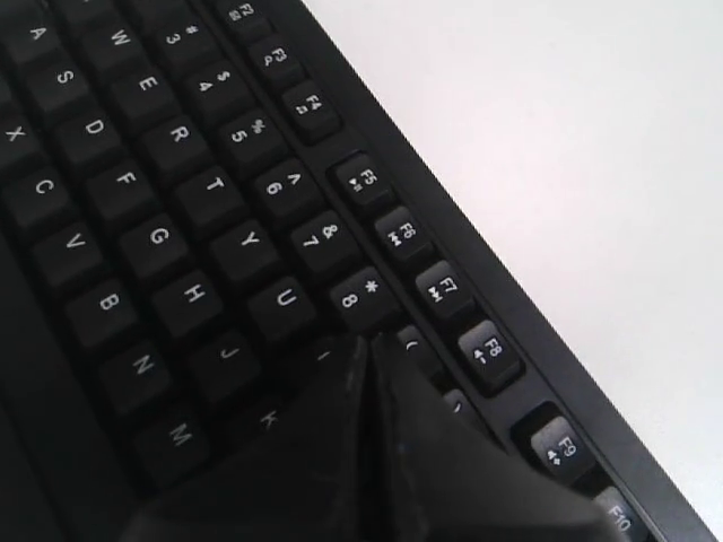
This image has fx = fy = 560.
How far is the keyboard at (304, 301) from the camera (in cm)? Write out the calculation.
Real span ≈ 10.6 cm
Edges: (114, 448), (444, 194)
Span in pixels = sqrt((444 - 114)^2 + (448 - 194)^2) = 416 px
Distance = focal length * real span / span in pixels = 560 * 10.6 / 416 = 14.3 cm
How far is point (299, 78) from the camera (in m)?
0.167
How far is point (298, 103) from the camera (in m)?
0.162
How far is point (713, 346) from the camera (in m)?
0.172
